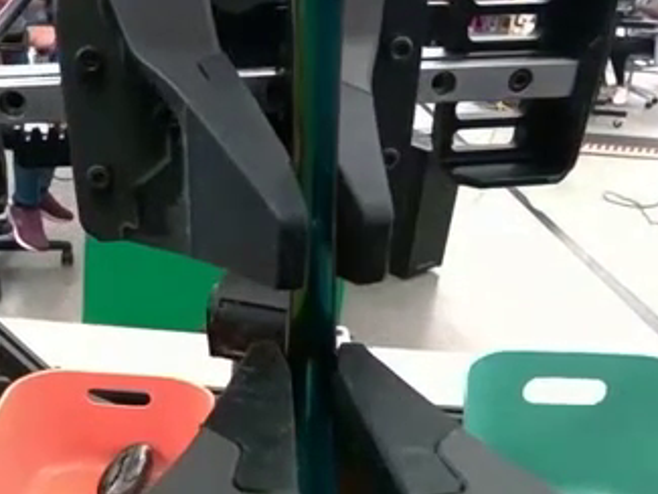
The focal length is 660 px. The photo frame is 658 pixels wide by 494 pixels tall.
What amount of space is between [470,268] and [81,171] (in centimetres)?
301.2

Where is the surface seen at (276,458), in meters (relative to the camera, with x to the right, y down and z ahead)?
(-0.006, 0.022, 0.068)

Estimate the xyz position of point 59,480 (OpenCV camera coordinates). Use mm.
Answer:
(-193, 168, 444)

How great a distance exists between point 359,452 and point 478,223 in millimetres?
3632

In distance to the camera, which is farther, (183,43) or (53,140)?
(53,140)

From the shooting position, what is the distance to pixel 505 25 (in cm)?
18.3

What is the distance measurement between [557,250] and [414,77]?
11.171 ft

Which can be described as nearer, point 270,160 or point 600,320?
point 270,160

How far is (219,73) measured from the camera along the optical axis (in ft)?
0.39

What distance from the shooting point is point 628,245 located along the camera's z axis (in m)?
3.53

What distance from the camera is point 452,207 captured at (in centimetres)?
290.1

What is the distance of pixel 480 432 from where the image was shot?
483mm

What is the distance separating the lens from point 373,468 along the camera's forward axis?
7.2 centimetres

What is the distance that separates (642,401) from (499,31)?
0.40 m

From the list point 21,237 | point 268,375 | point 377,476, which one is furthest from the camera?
point 21,237

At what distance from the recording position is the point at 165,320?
1819 millimetres

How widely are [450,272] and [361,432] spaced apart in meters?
2.97

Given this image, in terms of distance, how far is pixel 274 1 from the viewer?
15.9 cm

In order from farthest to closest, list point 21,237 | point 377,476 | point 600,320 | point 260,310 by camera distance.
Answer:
point 600,320, point 21,237, point 260,310, point 377,476

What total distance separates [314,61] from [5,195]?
10.7 centimetres

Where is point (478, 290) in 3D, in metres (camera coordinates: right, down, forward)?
(0.615, 0.186, 2.868)

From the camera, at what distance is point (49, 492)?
433 mm

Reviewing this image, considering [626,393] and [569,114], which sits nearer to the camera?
[569,114]
